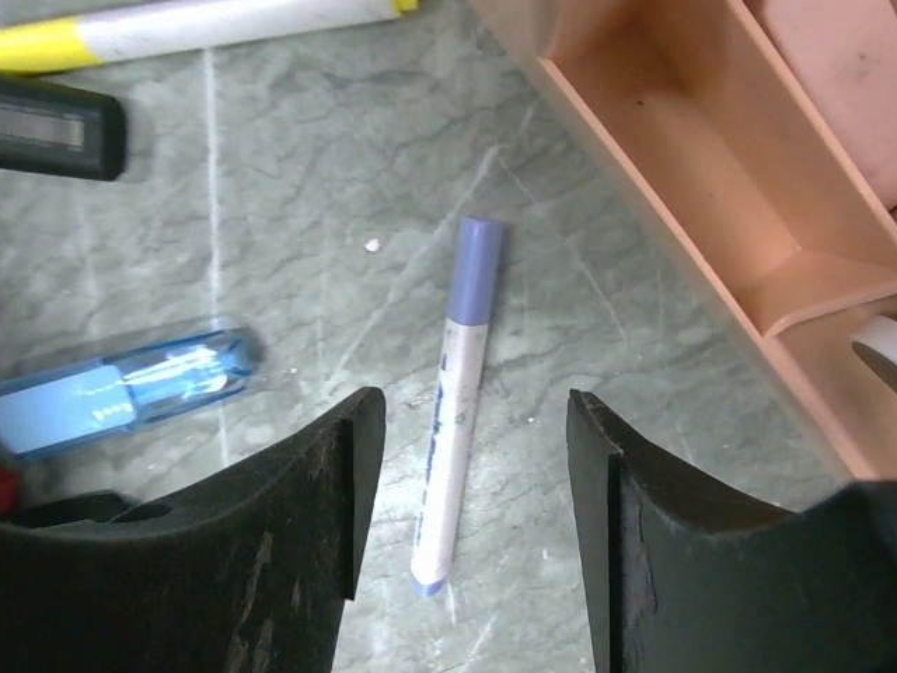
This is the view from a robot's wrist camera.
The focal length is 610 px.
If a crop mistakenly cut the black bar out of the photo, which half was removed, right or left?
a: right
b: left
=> b
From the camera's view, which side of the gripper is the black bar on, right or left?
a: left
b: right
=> a
